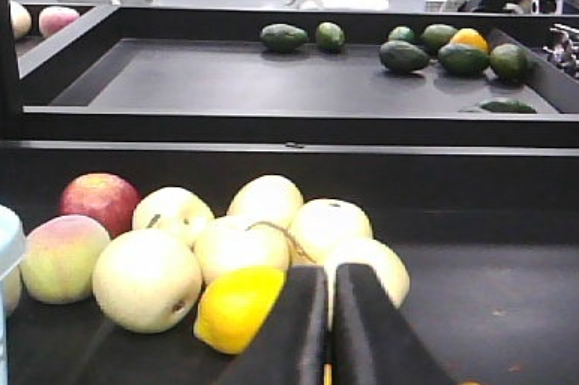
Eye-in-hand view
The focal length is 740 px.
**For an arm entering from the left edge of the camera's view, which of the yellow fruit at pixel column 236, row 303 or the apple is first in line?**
The apple.

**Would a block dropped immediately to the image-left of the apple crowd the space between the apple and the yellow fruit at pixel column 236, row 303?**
No.

